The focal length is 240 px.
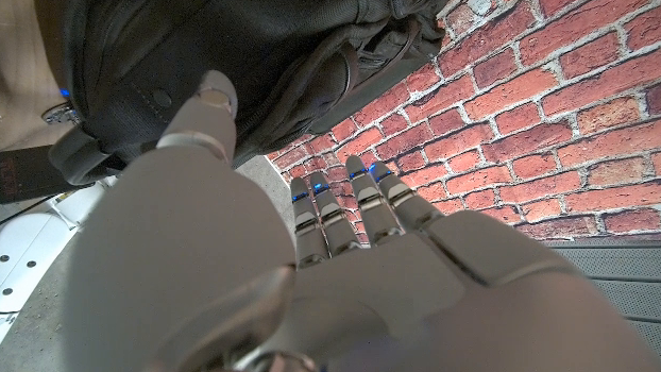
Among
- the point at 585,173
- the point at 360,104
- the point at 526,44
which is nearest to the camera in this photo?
the point at 360,104

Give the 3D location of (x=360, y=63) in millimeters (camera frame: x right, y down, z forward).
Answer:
(33, -123, 261)

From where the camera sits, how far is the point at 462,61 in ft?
2.009

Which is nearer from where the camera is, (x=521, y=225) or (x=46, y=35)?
(x=46, y=35)

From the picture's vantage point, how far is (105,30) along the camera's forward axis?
13.2 centimetres

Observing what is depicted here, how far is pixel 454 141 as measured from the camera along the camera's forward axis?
2.392 feet

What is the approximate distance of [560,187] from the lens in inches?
26.01

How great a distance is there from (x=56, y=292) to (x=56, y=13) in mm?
836

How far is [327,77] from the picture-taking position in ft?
0.573

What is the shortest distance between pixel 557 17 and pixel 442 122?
28.7cm

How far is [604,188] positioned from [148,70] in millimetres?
931

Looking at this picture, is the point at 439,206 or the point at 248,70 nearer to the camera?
the point at 248,70

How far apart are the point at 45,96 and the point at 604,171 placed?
1.011m

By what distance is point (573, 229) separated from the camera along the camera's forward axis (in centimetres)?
69.6

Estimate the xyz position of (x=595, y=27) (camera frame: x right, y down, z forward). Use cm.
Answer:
(52.6, -29.0, 49.3)

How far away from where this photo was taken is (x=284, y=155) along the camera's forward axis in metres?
1.153

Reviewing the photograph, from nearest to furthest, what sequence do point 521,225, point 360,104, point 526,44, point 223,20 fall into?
1. point 223,20
2. point 360,104
3. point 526,44
4. point 521,225

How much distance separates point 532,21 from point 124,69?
2.375ft

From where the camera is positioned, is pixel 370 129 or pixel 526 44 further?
pixel 370 129

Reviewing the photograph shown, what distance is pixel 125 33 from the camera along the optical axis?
0.132m

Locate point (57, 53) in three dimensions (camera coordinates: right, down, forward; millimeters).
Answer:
(-188, -84, 158)

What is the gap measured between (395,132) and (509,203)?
0.399 metres

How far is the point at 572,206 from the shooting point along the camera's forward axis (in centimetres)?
67.0
